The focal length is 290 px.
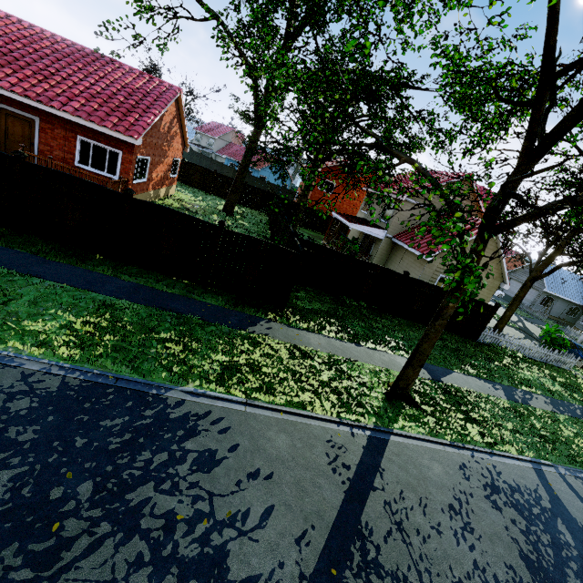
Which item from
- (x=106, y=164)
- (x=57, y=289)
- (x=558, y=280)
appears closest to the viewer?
(x=57, y=289)

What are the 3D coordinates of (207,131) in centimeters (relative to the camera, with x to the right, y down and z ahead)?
(-1913, -3630, 6619)

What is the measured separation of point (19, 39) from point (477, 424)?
1046 inches

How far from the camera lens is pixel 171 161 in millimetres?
21188

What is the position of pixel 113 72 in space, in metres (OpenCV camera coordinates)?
(-9.68, -11.91, 15.84)

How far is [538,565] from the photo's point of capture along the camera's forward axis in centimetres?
575

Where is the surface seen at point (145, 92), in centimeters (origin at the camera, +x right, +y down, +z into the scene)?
(-799, -1088, 1594)

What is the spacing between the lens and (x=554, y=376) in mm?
16375

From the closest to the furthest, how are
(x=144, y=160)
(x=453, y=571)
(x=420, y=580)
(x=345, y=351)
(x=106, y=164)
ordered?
1. (x=420, y=580)
2. (x=453, y=571)
3. (x=345, y=351)
4. (x=106, y=164)
5. (x=144, y=160)

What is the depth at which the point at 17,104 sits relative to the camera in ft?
43.5

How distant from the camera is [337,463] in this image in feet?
20.4

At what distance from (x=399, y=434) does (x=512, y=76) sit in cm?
1007

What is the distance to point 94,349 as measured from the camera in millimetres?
6578

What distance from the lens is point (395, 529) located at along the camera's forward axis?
535cm

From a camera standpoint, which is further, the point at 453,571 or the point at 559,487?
the point at 559,487

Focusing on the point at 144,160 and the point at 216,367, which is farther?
the point at 144,160

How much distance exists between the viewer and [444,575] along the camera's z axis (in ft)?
16.2

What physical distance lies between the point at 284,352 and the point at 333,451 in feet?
10.8

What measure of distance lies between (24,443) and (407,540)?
6.59 metres

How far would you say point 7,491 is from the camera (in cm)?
389

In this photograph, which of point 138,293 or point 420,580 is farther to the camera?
point 138,293

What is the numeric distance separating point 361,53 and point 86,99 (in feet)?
52.6

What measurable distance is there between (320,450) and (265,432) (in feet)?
4.15
